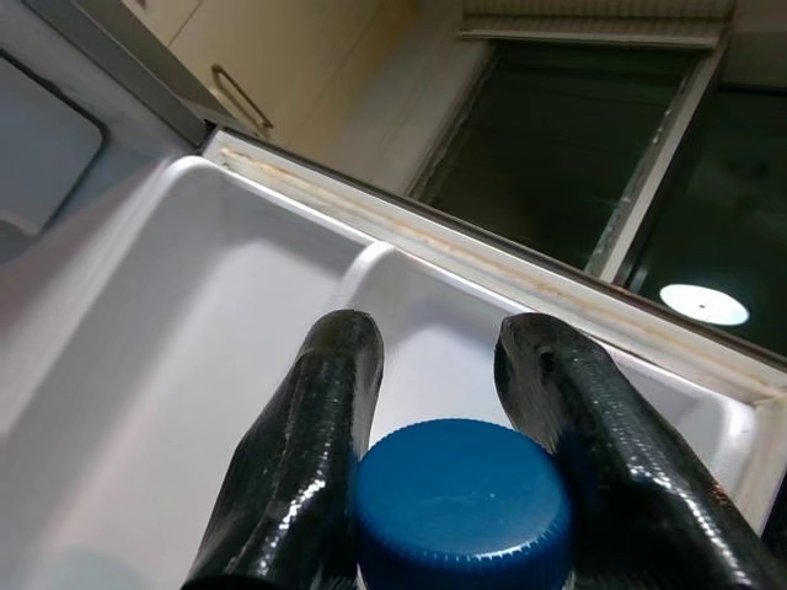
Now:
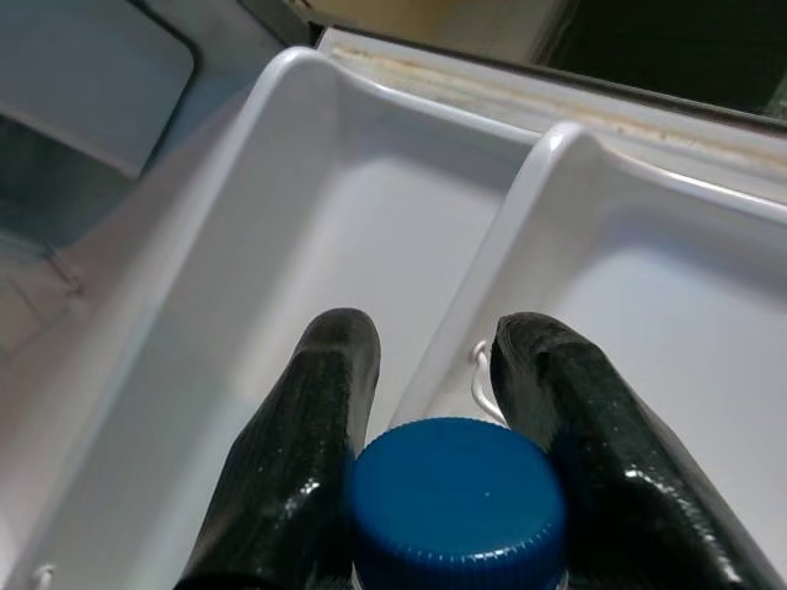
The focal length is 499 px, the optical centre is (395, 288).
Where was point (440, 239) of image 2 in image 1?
[293, 311]
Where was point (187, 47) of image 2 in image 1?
[96, 126]
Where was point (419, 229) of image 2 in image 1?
[278, 302]
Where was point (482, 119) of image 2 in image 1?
[332, 221]
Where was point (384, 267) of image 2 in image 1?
[247, 331]
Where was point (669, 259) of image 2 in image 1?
[445, 337]
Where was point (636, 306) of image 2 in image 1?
[421, 369]
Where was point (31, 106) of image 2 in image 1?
out of view
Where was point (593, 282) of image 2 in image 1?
[395, 350]
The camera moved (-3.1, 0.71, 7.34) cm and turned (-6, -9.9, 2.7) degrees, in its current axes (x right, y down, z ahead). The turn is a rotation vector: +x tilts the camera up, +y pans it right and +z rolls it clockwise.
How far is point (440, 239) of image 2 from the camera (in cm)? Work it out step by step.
Match in image 1: (293, 311)
Lens distortion: small
Corrected for the turn = (293, 311) rotated by (6, 9.9, -2.7) degrees = (381, 261)
Shift in x = 381 - 440 = -59 px
Pixels from centre = 381 - 395 = -14 px
Depth = (focal length · move right - pixels from centre · move ahead) / shift = (499 · (-3.1) - (-14) · 7.34) / (-59) = (-1546.9 - (-102.76)) / (-59) = -1444.14 / (-59) = 24.5 cm
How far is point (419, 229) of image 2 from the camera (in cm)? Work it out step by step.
Match in image 1: (278, 302)
Lens distortion: small
Corrected for the turn = (278, 302) rotated by (6, 9.9, -2.7) degrees = (366, 253)
Shift in x = 366 - 419 = -53 px
Pixels from centre = 366 - 395 = -29 px
Depth = (focal length · move right - pixels from centre · move ahead) / shift = (499 · (-3.1) - (-29) · 7.34) / (-53) = (-1546.9 - (-212.86)) / (-53) = -1334.04 / (-53) = 25.2 cm
